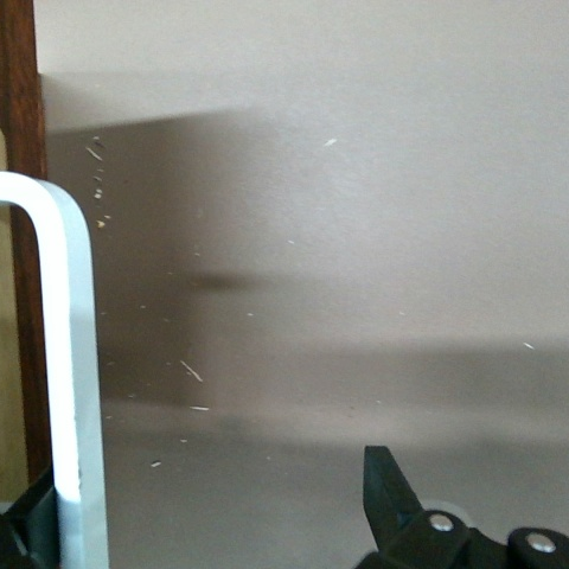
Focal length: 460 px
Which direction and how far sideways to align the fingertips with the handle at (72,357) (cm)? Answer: left: 3.6
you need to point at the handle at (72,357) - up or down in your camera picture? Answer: up
